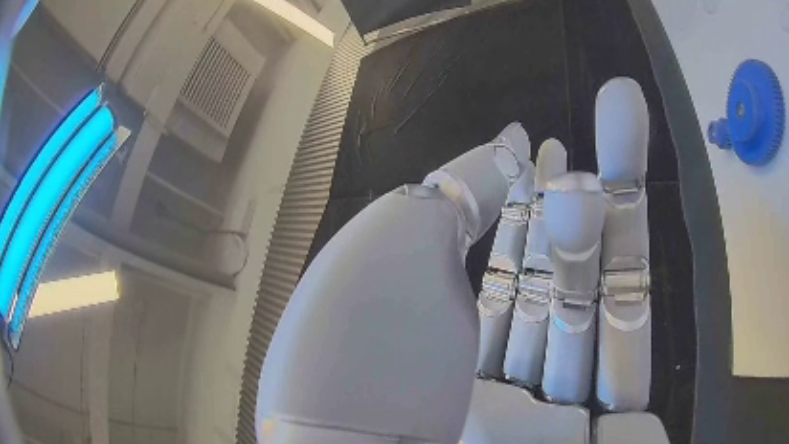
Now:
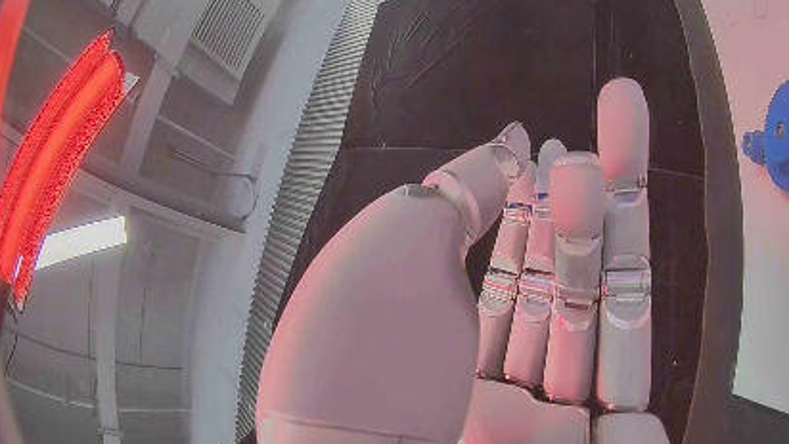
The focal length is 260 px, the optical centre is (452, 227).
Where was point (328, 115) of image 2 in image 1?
[315, 169]
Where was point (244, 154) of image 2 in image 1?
[233, 211]
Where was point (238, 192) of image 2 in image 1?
[228, 249]
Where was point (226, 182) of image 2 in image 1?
[216, 240]
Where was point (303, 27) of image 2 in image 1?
[288, 85]
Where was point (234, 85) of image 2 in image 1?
[222, 142]
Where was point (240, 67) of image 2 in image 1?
[228, 125]
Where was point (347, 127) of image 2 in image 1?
[335, 179]
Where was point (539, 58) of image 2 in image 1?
[515, 94]
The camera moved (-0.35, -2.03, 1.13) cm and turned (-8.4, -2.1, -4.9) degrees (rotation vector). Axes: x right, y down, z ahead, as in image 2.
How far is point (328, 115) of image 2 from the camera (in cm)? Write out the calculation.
In image 1: (315, 169)
Lens distortion: too large to triangulate
Estimated depth: about 120.6 cm
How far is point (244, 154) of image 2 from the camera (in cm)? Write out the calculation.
In image 1: (233, 211)
Lens distortion: too large to triangulate
Estimated depth: about 143.0 cm
